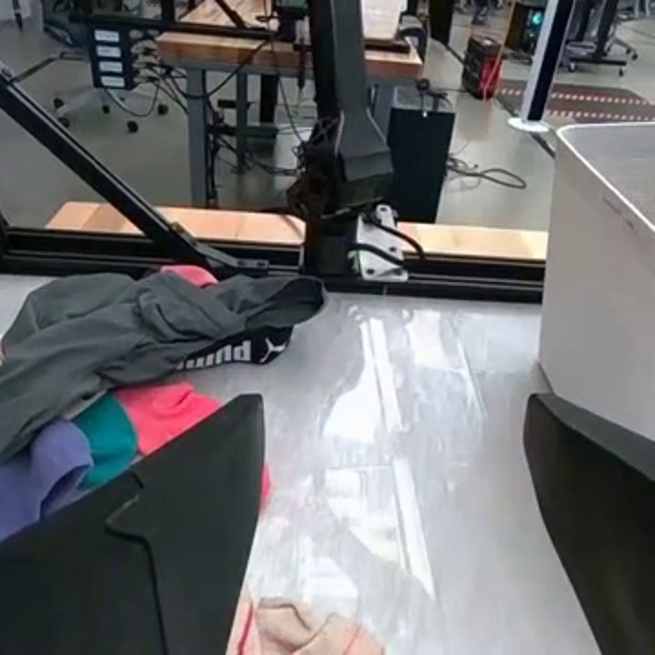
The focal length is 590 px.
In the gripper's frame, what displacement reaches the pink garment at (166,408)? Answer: 147 mm to the left / 168 mm down / 313 mm forward
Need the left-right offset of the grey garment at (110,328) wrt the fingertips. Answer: 194 mm to the left
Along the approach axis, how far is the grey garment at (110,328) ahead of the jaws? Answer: 339 mm
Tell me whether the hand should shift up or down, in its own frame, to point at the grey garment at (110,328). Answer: down
